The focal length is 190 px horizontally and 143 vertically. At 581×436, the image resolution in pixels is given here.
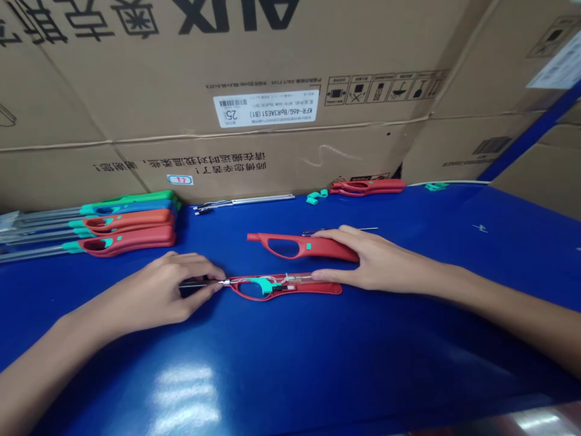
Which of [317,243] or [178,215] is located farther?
[178,215]

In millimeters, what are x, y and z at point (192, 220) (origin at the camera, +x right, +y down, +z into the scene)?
(-189, 6, 352)

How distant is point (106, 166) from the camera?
0.957ft

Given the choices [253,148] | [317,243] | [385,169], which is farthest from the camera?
[385,169]

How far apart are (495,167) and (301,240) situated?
21.27 inches

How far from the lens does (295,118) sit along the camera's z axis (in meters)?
0.293

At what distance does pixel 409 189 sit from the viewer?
482mm

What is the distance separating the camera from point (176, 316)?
0.550ft

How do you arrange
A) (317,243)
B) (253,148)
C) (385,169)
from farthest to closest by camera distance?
(385,169)
(253,148)
(317,243)

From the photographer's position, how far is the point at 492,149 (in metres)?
0.462

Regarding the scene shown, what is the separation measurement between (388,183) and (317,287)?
1.076 feet

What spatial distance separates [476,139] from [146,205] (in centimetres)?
64.5

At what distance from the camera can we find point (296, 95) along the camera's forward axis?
10.61 inches

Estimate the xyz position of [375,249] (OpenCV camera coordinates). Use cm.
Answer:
(8.8, 4.4, 21.7)

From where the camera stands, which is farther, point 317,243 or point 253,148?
point 253,148

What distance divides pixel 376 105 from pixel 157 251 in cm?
44.4

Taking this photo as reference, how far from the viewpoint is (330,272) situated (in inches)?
9.21

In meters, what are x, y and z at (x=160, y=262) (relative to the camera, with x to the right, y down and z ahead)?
(-0.131, 0.060, 0.181)

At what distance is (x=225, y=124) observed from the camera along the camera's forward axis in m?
0.277

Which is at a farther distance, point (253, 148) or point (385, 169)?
point (385, 169)

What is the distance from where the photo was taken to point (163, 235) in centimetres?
27.3

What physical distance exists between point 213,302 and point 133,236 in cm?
18.0

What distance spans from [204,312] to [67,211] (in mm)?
341
